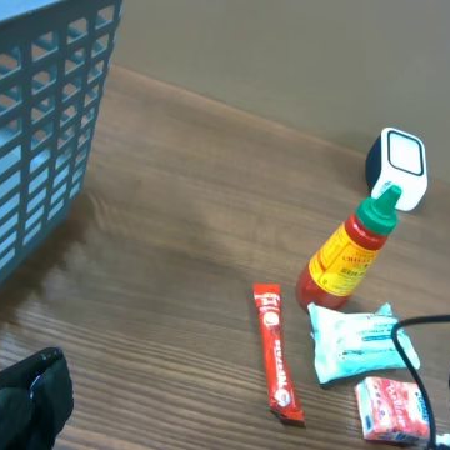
(1) To keep clear of the red sauce bottle at (334, 273), should the operator jog the gripper to the left or right, as seen in the camera image?
A: left
B: right
Solution: A
(2) Pulling the red sauce bottle at (334, 273) toward the side edge of the photo it's farthest from: right or left?
A: left
B: right
Solution: A
(3) If you cropped rows off the bottom of the photo one at a time, which of the orange-and-white packet at (284, 401) or the red sauce bottle at (334, 273) would disappear first?
A: the red sauce bottle
B: the orange-and-white packet
Solution: B
